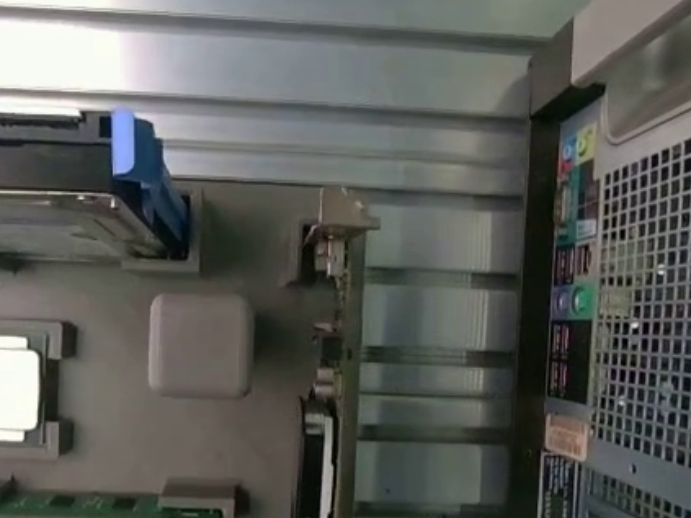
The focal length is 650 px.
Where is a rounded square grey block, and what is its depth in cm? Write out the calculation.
Pixel: (201, 332)
Edge pixels: (149, 345), (252, 345)
Span in the image = 252 − 149 = 103 px
Real span ≈ 2.9 cm
Depth = focal length × real span ÷ span in the image = 650 × 2.9 ÷ 103 = 18.3 cm
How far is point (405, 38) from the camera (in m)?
0.321
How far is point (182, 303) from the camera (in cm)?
17.8
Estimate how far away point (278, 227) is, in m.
0.318
